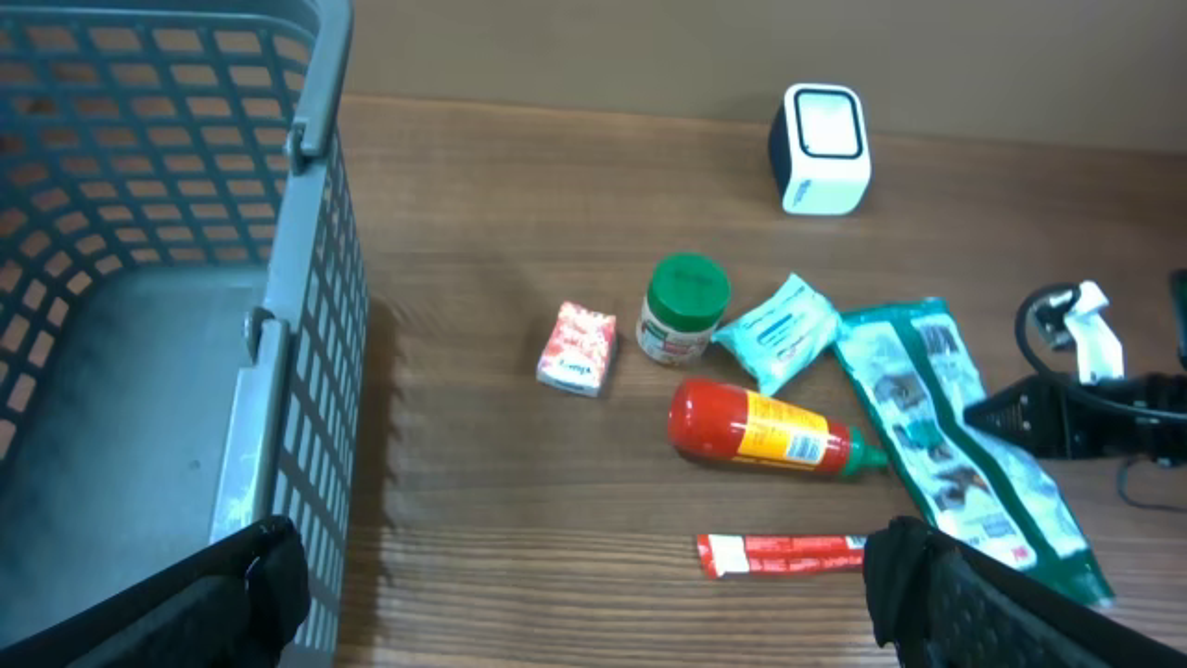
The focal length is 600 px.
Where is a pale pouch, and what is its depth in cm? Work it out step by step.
Location: (781, 334)
Endpoints: (758, 307), (807, 363)
Span in the image = √((807 - 758)² + (363 - 307)²) = 74 px
True span ≈ 6.7 cm
Distance from the camera = focal length · true span / span in the image = 600 · 6.7 / 74 = 54.3 cm
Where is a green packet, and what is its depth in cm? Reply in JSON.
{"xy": [983, 490], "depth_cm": 48.7}
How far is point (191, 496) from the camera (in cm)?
43.6
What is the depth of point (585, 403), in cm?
52.0
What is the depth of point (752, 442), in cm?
45.9
